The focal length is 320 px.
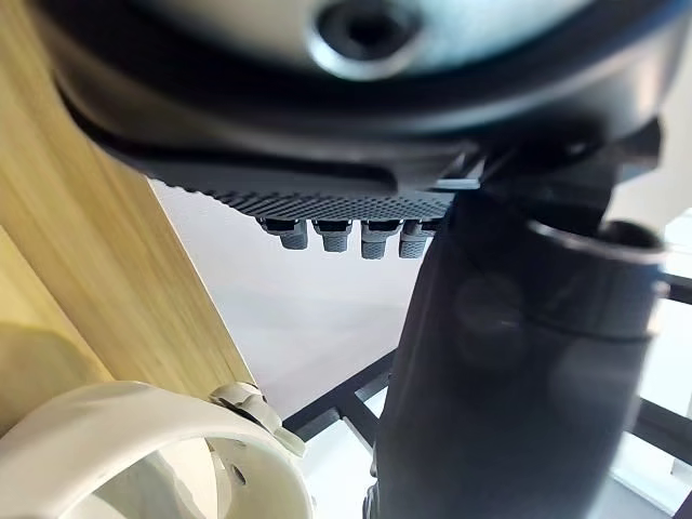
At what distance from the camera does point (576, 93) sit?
4.3 cm

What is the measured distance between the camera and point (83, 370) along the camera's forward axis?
167 millimetres

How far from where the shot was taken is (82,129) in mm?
54

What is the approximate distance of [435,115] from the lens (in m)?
0.05

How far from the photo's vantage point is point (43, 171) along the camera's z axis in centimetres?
14.0

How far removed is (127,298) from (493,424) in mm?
188

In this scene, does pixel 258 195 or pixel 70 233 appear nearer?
pixel 258 195

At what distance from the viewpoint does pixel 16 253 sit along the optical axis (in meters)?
0.14

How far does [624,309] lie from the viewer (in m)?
0.05

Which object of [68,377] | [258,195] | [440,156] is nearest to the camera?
[440,156]

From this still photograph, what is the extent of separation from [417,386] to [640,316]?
37 mm

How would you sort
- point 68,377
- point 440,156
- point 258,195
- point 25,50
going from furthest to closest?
point 68,377 → point 25,50 → point 258,195 → point 440,156

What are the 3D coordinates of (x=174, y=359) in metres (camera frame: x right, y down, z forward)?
(-0.112, 0.050, 0.196)

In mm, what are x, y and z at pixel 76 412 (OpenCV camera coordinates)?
(-85, 41, 95)

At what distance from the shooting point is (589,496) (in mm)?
57

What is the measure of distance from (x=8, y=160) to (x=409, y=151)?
17.8 centimetres

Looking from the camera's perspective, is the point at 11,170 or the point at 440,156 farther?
the point at 11,170

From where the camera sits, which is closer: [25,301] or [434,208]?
[434,208]

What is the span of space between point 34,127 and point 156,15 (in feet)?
0.49

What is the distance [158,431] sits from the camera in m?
0.09

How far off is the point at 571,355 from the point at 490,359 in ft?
0.04

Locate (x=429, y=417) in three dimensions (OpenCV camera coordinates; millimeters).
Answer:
(13, 27, 62)

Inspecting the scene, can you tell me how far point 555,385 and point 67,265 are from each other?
0.20 metres
